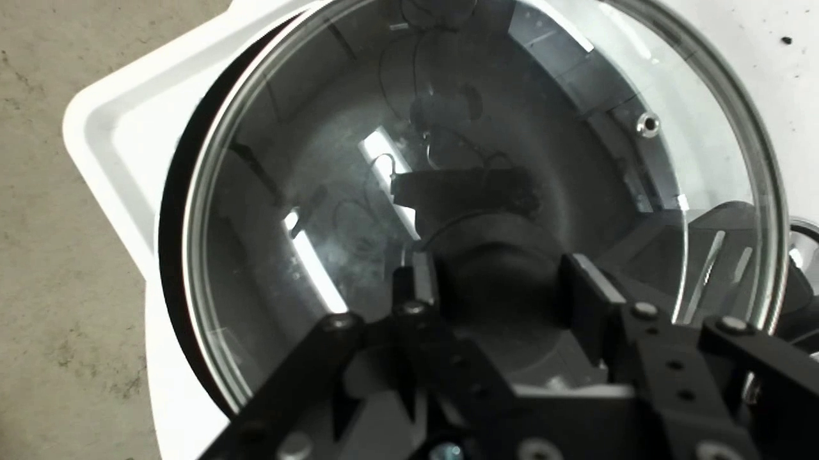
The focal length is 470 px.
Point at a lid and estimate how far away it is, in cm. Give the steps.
Location: (499, 135)
Edge pixels: (185, 211), (775, 172)
Apparent size = √((775 − 185)² + (211 − 172)²) = 591 px
Physical size ≈ 24.7 cm
Distance from the camera = focal length × physical size ÷ apparent size = 470 × 24.7 ÷ 591 = 19.6 cm
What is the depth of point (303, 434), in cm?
8.7
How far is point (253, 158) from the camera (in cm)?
20.9
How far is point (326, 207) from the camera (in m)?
0.214
